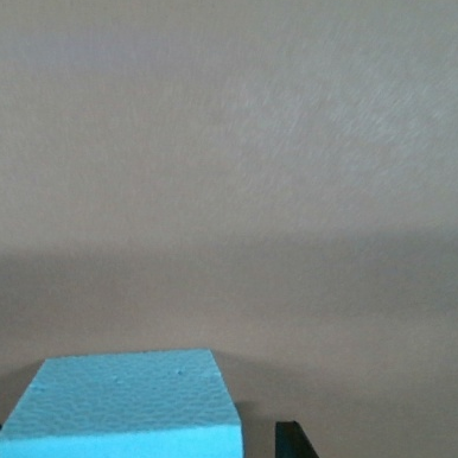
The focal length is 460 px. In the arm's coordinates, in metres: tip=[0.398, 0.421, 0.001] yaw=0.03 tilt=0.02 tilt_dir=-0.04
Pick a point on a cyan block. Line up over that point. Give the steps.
Cyan block: at (120, 446)
Where the gripper would land: (142, 428)
Error right in the image ≈ -0.002 m
Error up in the image ≈ 0.023 m, ignoring height (the point only appears below the landing spot because of the viewpoint)
Image right, in the arm's axes = (cos(yaw), sin(yaw)) = (cos(0.03), sin(0.03)) = (1.000, 0.030)
Image up, in the arm's axes = (-sin(yaw), cos(yaw)) = (-0.030, 1.000)
Move = error right × image right + error up × image up = -0.002 × (1.000, 0.030) + 0.023 × (-0.030, 1.000) = (-0.003, 0.023) m
New position = tip + move = (0.398, 0.421) + (-0.003, 0.023) = (0.395, 0.444) m
Length of the move = √((-0.003)² + 0.023²) = 0.023 m
Lined up to begin with (within 0.02 m)? 0.023 ≥ 0.02, so no
